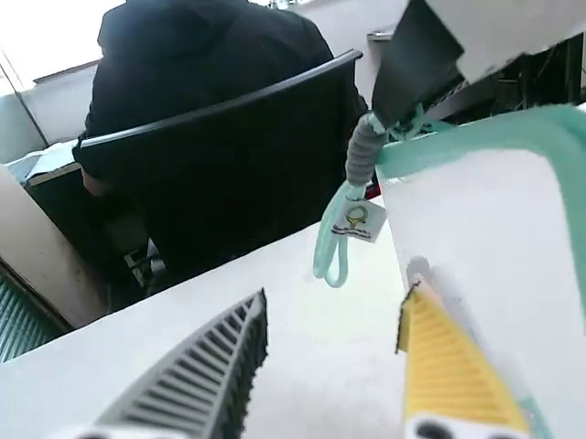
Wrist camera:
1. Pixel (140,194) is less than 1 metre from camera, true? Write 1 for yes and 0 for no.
1
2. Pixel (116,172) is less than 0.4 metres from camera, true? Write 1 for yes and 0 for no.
0
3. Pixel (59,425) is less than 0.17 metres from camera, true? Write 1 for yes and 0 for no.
0
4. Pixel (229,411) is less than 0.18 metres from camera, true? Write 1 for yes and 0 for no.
1
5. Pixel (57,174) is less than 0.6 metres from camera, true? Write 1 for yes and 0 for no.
0
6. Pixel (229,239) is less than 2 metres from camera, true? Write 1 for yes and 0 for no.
1
